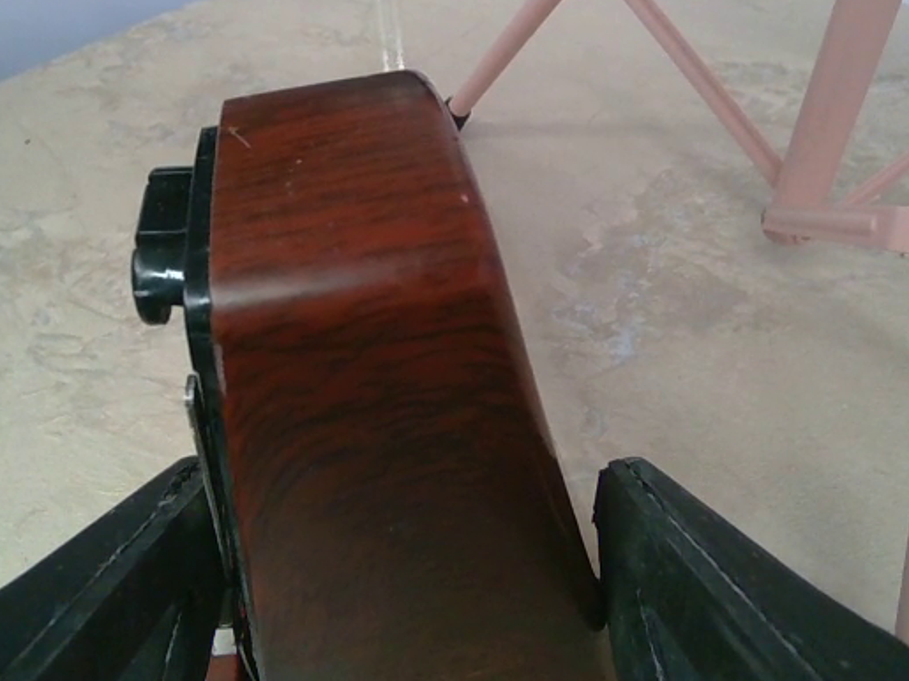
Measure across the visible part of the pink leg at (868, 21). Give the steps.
Real size ~ 1.9 cm
Edge pixels: (834, 8), (890, 29)
Apparent size = sqrt((890 - 834)**2 + (29 - 8)**2) = 60 px
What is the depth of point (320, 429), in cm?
6.7
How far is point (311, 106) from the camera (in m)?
0.080
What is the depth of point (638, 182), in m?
0.384
